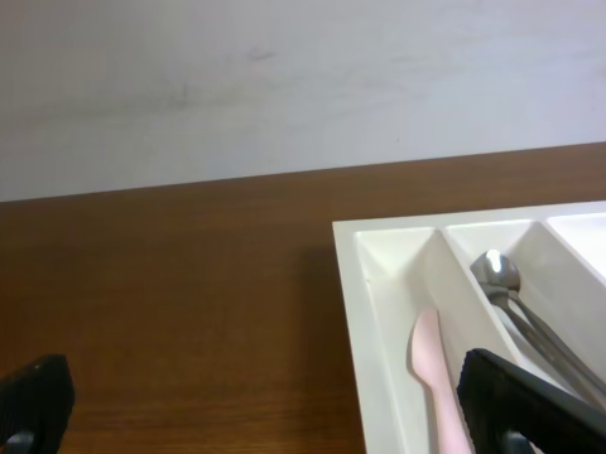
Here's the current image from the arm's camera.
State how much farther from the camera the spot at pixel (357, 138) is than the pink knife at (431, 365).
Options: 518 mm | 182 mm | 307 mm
307 mm
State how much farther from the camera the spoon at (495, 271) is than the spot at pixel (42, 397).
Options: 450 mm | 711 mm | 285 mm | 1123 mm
285 mm
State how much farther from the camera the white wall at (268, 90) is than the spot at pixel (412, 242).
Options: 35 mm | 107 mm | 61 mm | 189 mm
189 mm
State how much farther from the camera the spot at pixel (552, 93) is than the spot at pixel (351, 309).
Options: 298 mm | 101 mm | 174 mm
298 mm
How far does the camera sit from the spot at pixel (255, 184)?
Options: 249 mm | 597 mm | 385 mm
597 mm
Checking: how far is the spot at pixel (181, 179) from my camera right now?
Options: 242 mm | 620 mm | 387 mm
620 mm
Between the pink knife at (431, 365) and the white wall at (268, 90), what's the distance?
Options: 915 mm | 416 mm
416 mm
